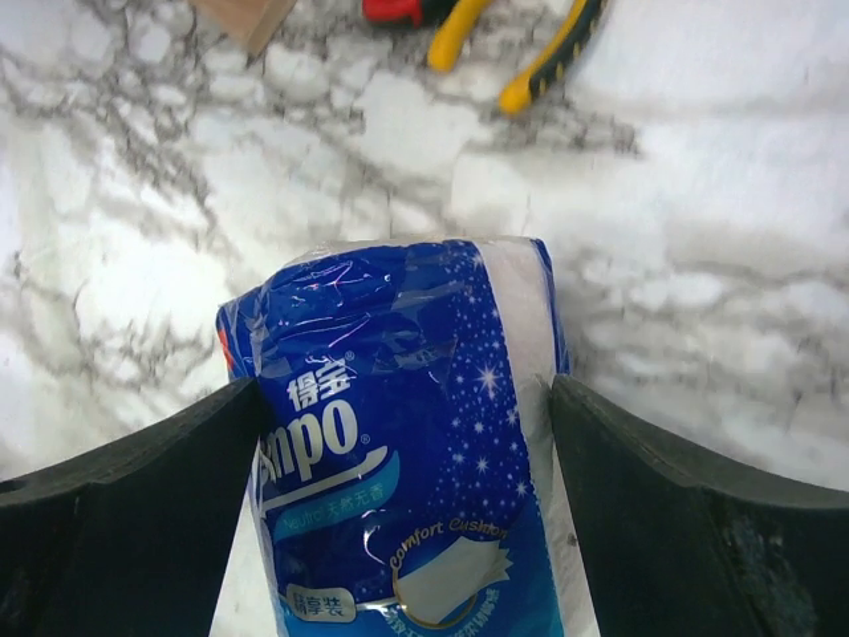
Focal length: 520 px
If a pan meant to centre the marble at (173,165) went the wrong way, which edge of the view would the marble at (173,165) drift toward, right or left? Left.
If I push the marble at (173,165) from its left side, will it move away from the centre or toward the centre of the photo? Toward the centre.
